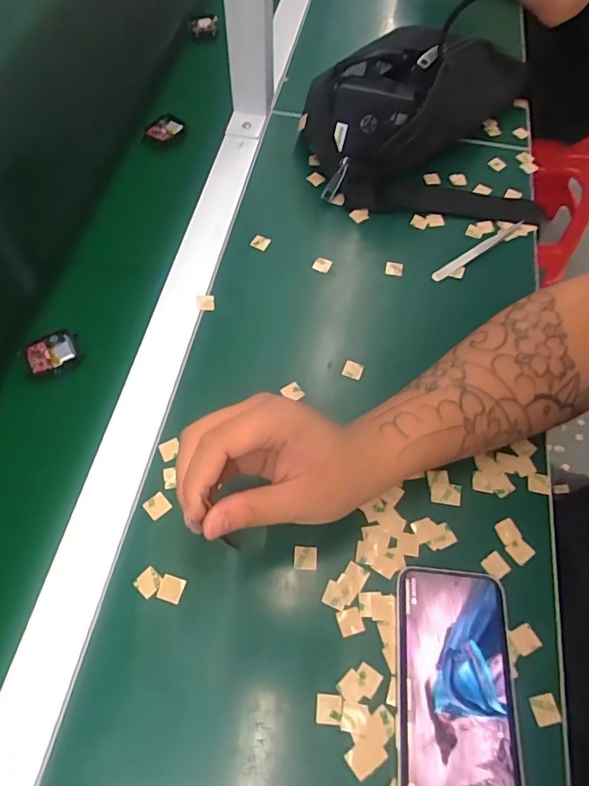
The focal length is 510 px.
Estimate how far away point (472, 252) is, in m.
0.488
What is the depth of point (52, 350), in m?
0.415
